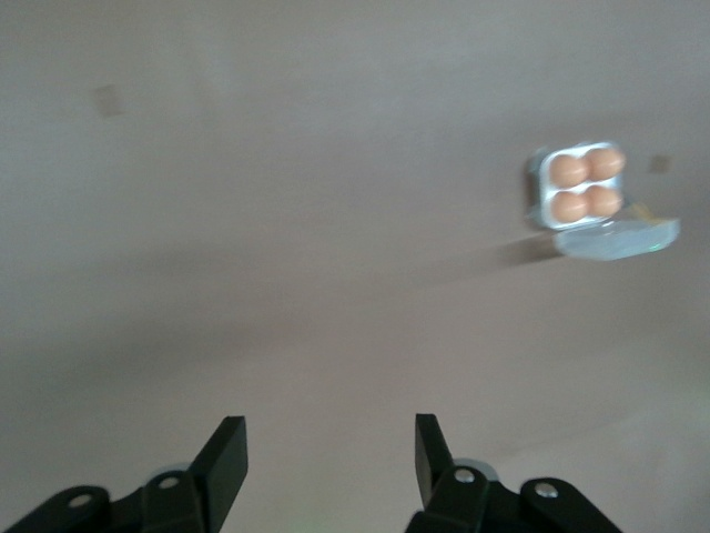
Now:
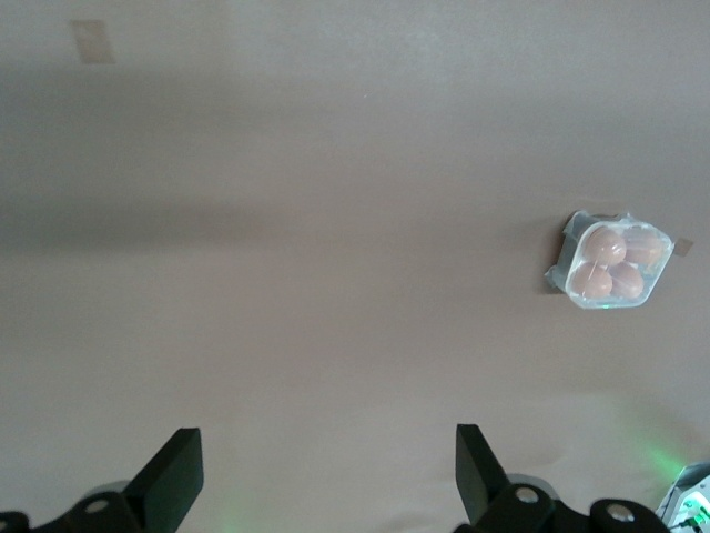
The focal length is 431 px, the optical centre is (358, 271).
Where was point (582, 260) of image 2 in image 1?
[550, 190]
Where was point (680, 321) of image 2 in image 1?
[693, 241]
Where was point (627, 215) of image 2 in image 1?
[586, 145]
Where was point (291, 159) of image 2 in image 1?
[269, 157]
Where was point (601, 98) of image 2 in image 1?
[519, 49]
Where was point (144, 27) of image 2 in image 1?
[141, 81]
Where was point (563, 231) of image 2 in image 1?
[528, 171]
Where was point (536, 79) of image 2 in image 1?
[454, 47]
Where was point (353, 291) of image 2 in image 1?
[350, 264]
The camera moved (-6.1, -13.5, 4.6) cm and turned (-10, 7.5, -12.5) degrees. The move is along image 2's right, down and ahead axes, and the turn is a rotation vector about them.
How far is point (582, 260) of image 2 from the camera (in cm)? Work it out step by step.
Same point in image 1: (550, 190)
Lens distortion: small
Without the rotation = (550, 190) rotated by (10, -7.5, 12.5) degrees = (513, 154)
Disparity in y = 154 - 260 = -106 px
Pixels from centre = 154 - 271 = -117 px
Depth = (focal length * move down - pixels from centre * move ahead) / disparity = (431 * (-13.5) - (-117) * 4.6) / (-106) = (-5818.5 - (-538.2)) / (-106) = -5280.3 / (-106) = 49.8 cm
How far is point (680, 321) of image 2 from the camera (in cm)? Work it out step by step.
Same point in image 1: (693, 241)
Lens distortion: small
Without the rotation = (693, 241) rotated by (10, -7.5, 12.5) degrees = (621, 233)
Disparity in y = 233 - 321 = -88 px
Pixels from centre = 233 - 271 = -38 px
Depth = (focal length * move down - pixels from centre * move ahead) / disparity = (431 * (-13.5) - (-38) * 4.6) / (-88) = (-5818.5 - (-174.8)) / (-88) = -5643.7 / (-88) = 64.1 cm
